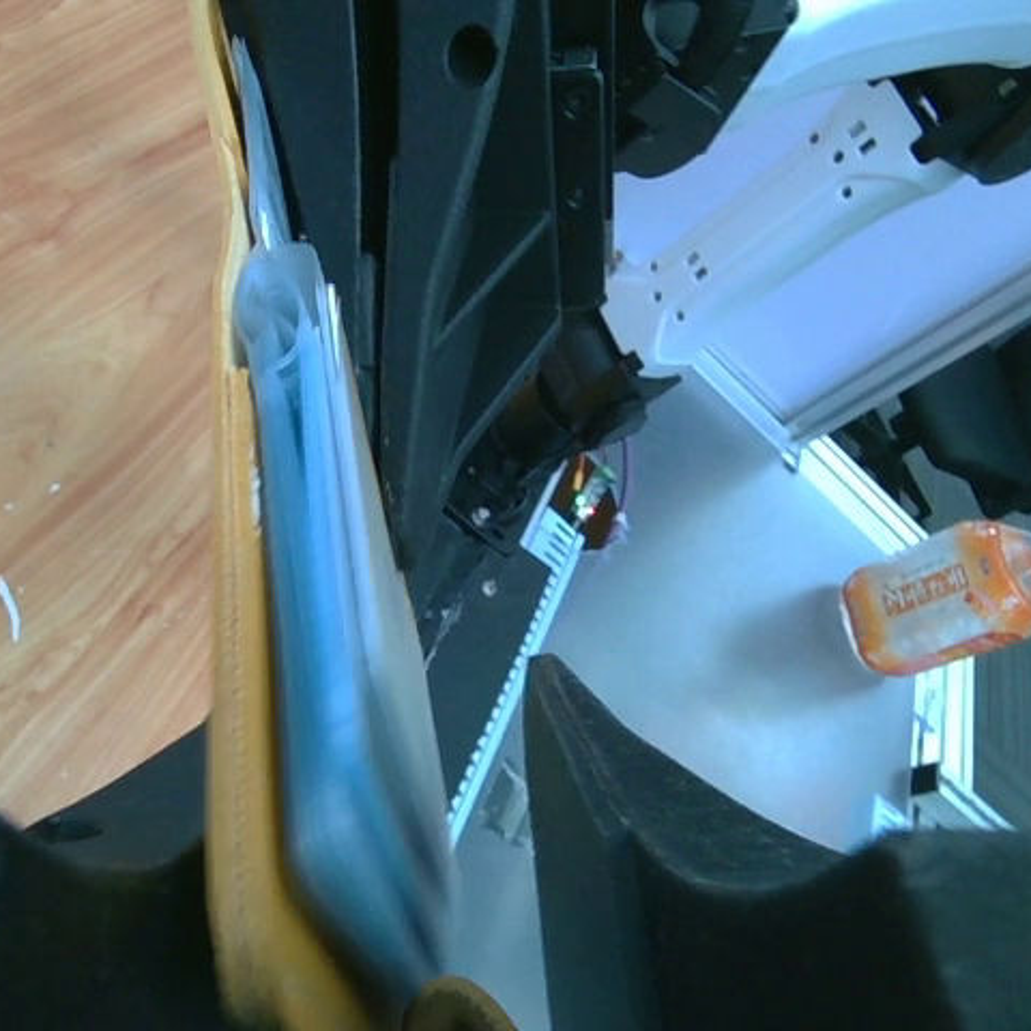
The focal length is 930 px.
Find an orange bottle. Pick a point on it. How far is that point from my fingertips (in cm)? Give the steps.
Where the fingertips would meet: pixel (433, 641), depth ≈ 14.9 cm
Orange bottle: pixel (963, 591), depth ≈ 74.6 cm
Forward = object depth - fingertip depth = 74.6 - 14.9 = 59.7 cm
Right of the fingertips ≈ 42.6 cm
Down from the fingertips ≈ 3.5 cm
Total distance = √(forward² + right² + down²) = √(59.7² + 42.6² + 3.5²) = 73.4 cm
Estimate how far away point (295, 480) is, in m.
0.08
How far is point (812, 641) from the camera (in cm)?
81.3
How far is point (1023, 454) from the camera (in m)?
2.31
